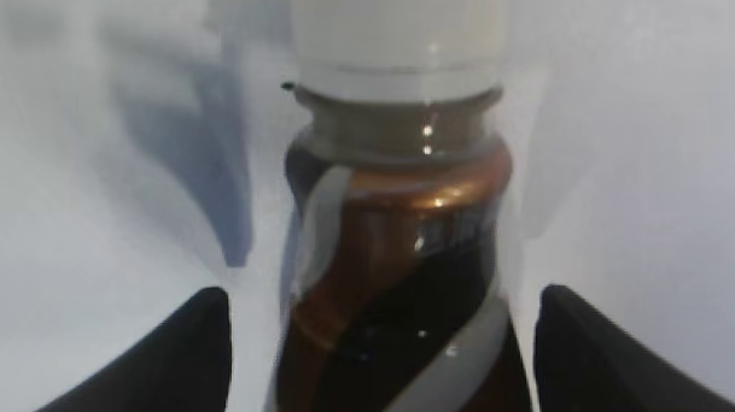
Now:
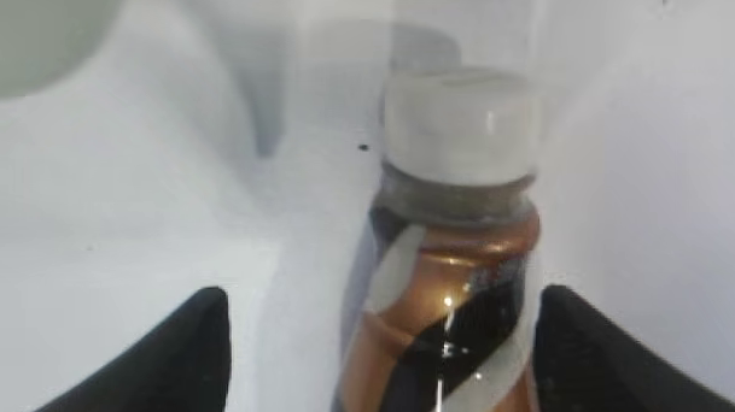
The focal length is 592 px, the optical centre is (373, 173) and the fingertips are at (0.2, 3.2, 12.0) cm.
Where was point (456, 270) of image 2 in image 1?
[400, 226]
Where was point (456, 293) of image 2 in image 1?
[402, 258]
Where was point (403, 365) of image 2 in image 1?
[339, 359]
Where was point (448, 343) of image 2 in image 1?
[397, 326]
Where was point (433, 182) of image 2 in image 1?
[359, 103]
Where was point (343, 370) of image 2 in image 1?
[273, 370]
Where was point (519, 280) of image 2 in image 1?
[486, 236]
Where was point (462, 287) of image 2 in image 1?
[410, 249]
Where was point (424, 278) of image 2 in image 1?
[357, 241]
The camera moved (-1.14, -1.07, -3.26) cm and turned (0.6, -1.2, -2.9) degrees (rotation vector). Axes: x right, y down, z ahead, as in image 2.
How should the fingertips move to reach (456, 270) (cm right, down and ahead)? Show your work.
Match in image 1: (400, 226)
Lens distortion: small
Without the rotation = (400, 226) rotated by (-0.6, 1.2, 2.9) degrees = (410, 234)
Disparity in x = 410 - 456 = -46 px
Pixels from centre = 410 - 373 = 37 px
Depth = (focal length * move right - pixels from centre * move ahead) / disparity = (592 * (-1.14) - 37 * (-3.26)) / (-46) = (-674.88 - (-120.62)) / (-46) = -554.26 / (-46) = 12.0 cm
Right of the camera = (x - centre x) * depth / focal length = (456 - 373) * 12.0 / 592 = 1.7 cm
Down from the camera = (y - centre y) * depth / focal length = (270 - 173) * 12.0 / 592 = 2.0 cm
Offset = (right, down, depth) - fingertips = (1.7, 2.0, 12.0) - (0.2, 3.2, 12.0) = (1.5, -1.2, 0.0) cm
If I closed now, would that point be between the fingertips? maybe
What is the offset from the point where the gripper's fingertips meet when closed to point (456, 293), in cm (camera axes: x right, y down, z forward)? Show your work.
Match in image 1: (402, 258)
Lens distortion: small
Without the rotation = (402, 258) rotated by (-0.6, 1.2, 2.9) degrees = (410, 266)
Disparity in x = 410 - 456 = -46 px
Pixels from centre = 410 - 373 = 37 px
Depth = (focal length * move right - pixels from centre * move ahead) / disparity = (592 * (-1.14) - 37 * (-3.26)) / (-46) = (-674.88 - (-120.62)) / (-46) = -554.26 / (-46) = 12.0 cm
Right of the camera = (x - centre x) * depth / focal length = (456 - 373) * 12.0 / 592 = 1.7 cm
Down from the camera = (y - centre y) * depth / focal length = (293 - 173) * 12.0 / 592 = 2.4 cm
Offset = (right, down, depth) - fingertips = (1.7, 2.4, 12.0) - (0.2, 3.2, 12.0) = (1.5, -0.8, 0.0) cm
If I closed now, would that point be between the fingertips? yes
